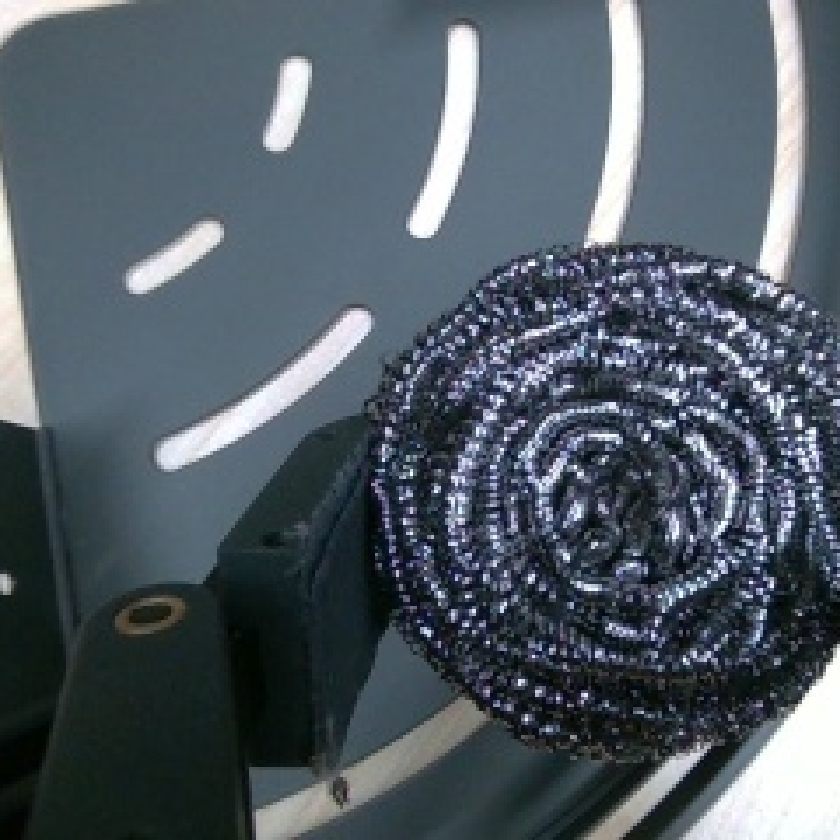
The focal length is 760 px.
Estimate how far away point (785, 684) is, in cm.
8.1
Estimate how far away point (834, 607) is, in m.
0.082
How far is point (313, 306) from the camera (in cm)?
17.5
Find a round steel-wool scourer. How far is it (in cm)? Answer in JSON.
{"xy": [621, 456], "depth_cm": 8.1}
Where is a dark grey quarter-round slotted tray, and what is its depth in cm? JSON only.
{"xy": [134, 85], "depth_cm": 18.2}
